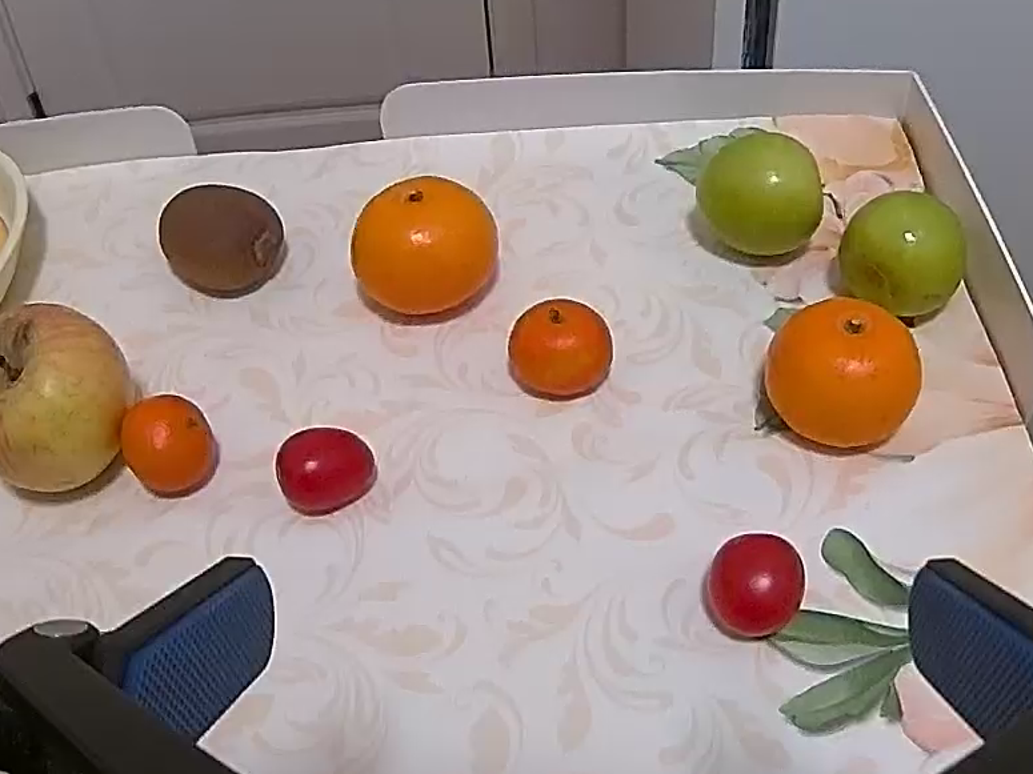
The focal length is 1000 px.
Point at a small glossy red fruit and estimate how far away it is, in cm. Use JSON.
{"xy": [759, 581], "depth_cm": 29.6}
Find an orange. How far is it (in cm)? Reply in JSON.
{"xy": [840, 371], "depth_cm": 34.0}
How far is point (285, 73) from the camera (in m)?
1.433
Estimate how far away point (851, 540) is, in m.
0.334
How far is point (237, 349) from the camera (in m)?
0.408
